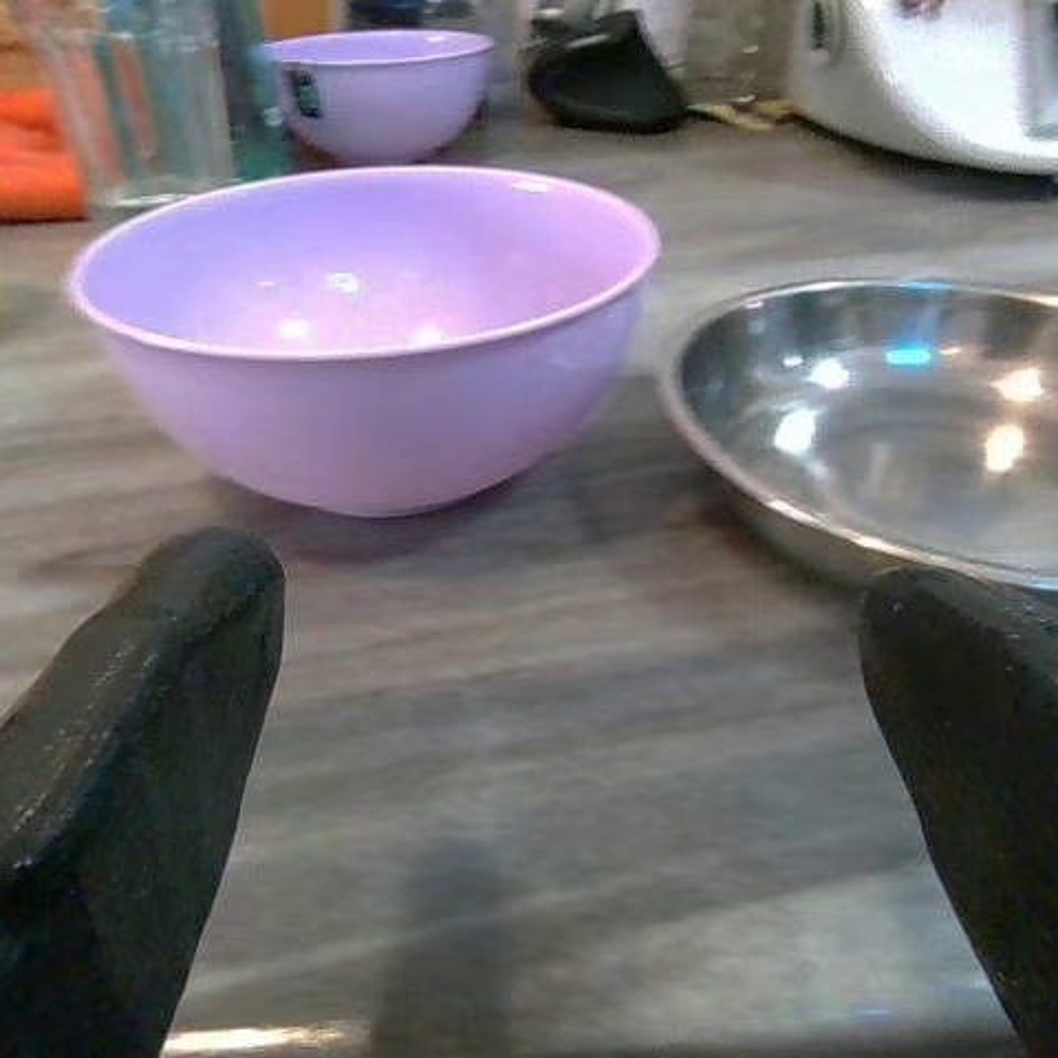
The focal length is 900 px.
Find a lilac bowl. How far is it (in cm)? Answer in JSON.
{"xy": [371, 329], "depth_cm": 27.0}
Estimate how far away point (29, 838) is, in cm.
5.5
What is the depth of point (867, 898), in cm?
13.4
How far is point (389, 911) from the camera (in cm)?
13.5
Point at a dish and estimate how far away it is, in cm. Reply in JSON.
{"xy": [951, 433], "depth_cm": 23.2}
